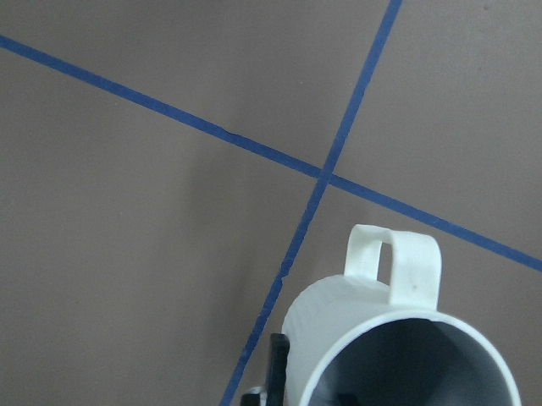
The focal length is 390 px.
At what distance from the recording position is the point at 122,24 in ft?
1.131

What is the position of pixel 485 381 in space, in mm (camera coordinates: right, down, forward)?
(96, 79, 176)

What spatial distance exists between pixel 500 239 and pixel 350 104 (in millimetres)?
184

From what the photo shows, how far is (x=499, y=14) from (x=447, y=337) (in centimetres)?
29.5

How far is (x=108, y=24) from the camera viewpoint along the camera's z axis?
1.131 feet

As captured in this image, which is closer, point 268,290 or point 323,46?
point 323,46

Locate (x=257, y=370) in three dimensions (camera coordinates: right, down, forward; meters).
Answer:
(-0.013, 0.157, 0.374)

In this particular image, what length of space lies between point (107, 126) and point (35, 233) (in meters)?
0.122

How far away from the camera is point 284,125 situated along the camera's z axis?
35.1 cm

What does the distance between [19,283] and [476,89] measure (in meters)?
0.455

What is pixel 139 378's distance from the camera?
14.91 inches

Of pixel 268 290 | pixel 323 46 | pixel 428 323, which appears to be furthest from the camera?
pixel 268 290

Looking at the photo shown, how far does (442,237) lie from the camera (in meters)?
0.359

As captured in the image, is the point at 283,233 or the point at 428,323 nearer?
the point at 428,323

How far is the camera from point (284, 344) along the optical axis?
17.8cm

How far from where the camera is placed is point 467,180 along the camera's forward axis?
35.3 centimetres

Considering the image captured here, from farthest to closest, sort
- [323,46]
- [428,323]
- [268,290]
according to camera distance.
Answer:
[268,290], [323,46], [428,323]

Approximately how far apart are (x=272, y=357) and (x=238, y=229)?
0.193 m

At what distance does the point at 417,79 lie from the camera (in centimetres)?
34.5

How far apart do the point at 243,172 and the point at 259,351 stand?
16.9cm

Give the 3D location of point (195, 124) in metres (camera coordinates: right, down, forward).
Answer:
(-0.068, -0.072, 0.352)

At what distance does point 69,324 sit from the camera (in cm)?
37.4

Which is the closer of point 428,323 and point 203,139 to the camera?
point 428,323
